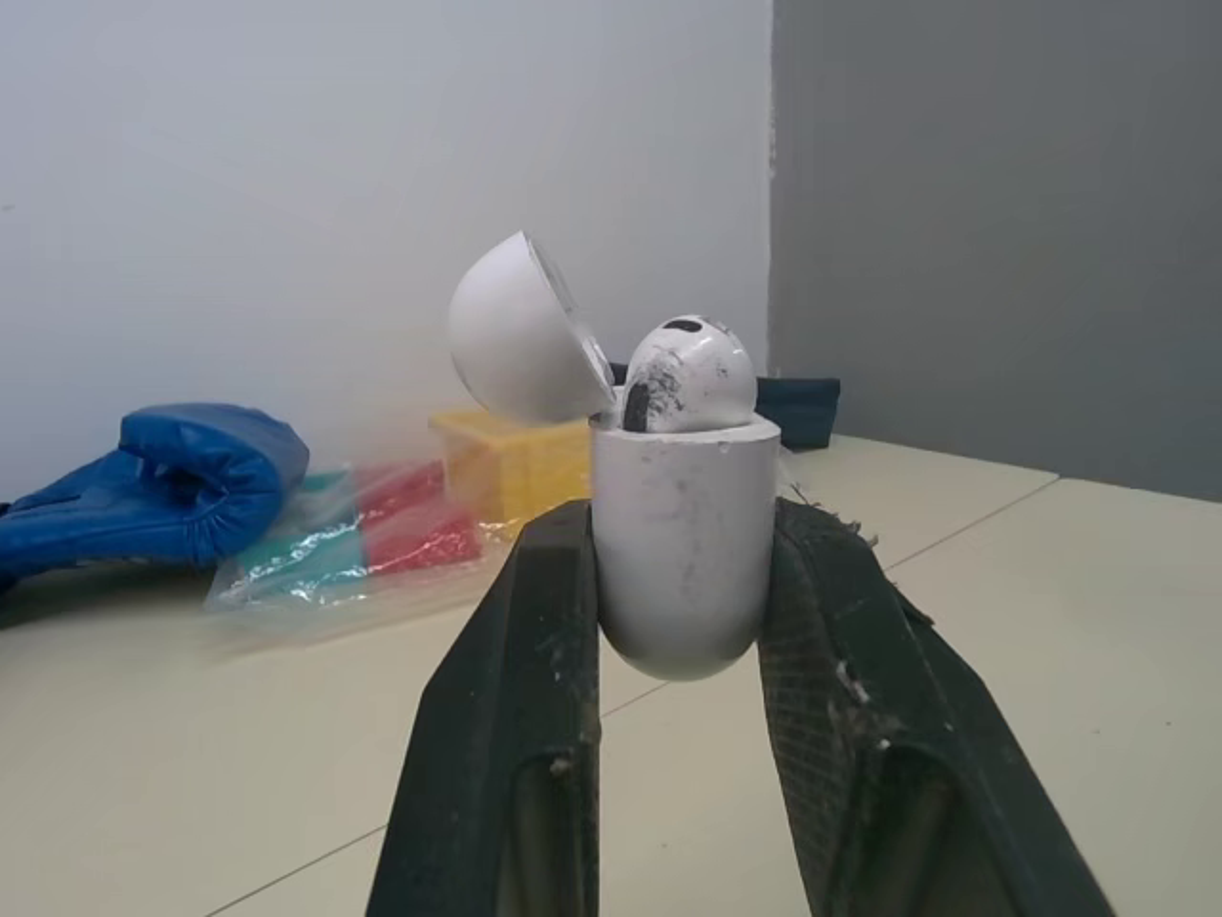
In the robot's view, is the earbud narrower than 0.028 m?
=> yes
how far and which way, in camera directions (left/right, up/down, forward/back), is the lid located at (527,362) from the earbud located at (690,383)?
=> left: 0.017 m, then up: 0.002 m, then forward: 0.002 m
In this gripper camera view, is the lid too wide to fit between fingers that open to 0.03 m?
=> no
